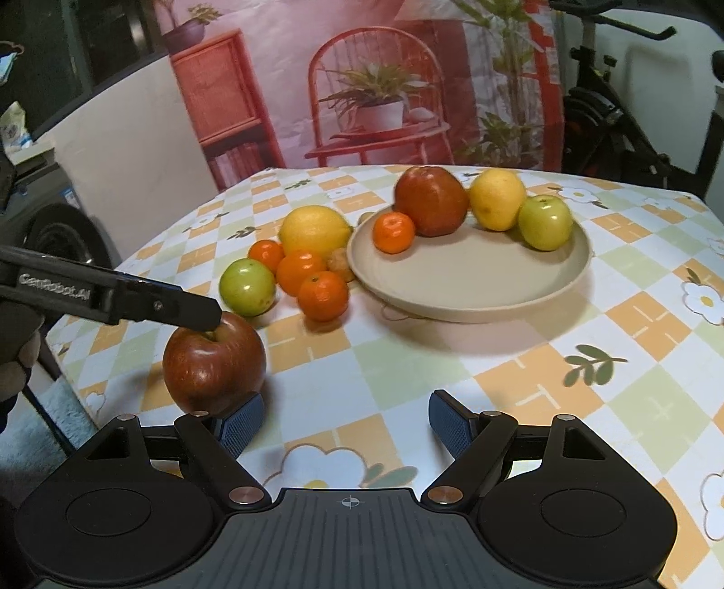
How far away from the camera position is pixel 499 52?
2.467ft

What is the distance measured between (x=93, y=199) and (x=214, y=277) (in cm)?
119.0

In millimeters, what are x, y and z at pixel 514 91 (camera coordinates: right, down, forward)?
(559, -751, 838)

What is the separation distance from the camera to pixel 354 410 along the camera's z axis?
0.180 m

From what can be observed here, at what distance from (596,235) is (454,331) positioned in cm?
19.3

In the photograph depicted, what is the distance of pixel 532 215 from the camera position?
0.227 meters

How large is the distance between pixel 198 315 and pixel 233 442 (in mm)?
89

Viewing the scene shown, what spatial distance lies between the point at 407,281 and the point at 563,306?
0.386ft

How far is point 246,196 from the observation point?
1.823ft

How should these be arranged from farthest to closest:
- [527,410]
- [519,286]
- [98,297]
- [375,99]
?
[375,99], [519,286], [527,410], [98,297]

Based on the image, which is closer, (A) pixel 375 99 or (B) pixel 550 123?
(A) pixel 375 99

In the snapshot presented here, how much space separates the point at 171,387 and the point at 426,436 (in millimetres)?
138

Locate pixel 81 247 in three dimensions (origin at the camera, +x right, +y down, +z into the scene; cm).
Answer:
(-99.9, -26.0, 96.1)

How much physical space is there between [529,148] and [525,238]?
1034mm

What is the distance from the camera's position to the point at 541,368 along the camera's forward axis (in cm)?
16.6

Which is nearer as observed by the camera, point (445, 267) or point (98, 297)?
point (98, 297)

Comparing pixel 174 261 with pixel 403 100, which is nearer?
pixel 174 261

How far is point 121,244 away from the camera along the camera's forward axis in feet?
3.834

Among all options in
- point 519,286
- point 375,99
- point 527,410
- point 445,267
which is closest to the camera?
point 527,410

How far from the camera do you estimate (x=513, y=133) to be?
93.3cm

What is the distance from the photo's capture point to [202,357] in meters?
0.164

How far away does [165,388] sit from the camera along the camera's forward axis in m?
0.227

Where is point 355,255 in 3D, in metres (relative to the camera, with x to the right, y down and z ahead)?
(0.007, -0.049, 0.265)
